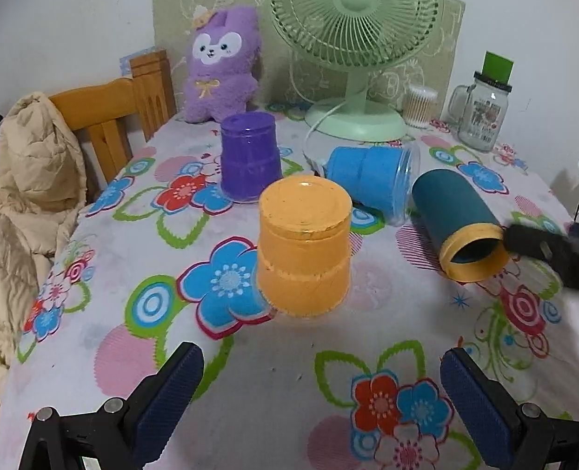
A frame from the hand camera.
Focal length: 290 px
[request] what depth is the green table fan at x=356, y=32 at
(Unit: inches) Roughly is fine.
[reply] 11 inches
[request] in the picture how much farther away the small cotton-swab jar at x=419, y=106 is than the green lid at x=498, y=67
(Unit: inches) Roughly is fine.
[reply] 5 inches
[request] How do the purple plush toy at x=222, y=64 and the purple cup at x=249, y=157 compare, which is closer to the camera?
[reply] The purple cup
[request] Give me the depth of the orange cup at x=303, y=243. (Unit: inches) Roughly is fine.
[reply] 6 inches
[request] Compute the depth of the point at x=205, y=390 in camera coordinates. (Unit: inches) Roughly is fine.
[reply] 6 inches
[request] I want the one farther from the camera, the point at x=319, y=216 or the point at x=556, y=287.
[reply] The point at x=556, y=287
